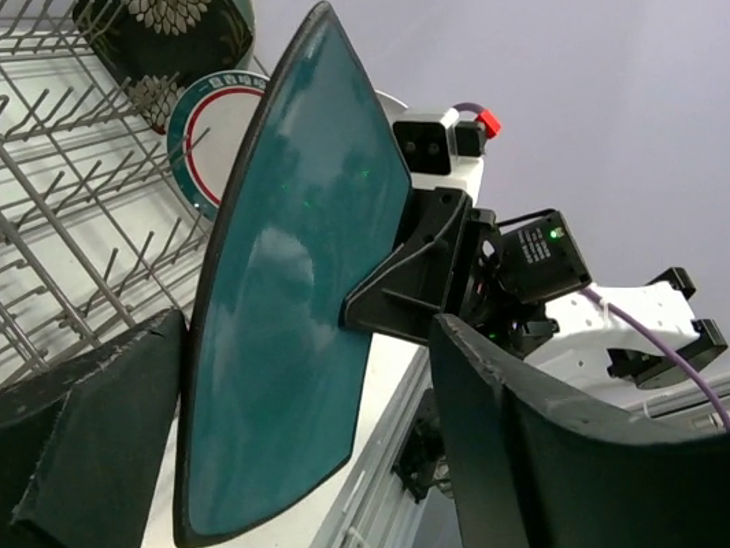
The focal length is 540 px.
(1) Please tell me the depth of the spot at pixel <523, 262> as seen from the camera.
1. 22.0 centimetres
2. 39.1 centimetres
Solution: 2
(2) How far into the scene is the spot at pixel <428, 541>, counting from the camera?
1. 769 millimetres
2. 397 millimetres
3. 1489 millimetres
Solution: 1
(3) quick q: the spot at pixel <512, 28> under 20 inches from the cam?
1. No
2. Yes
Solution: 1
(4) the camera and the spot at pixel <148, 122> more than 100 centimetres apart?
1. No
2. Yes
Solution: 1
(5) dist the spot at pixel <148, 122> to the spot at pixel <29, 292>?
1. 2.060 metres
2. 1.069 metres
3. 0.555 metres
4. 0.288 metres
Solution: 4
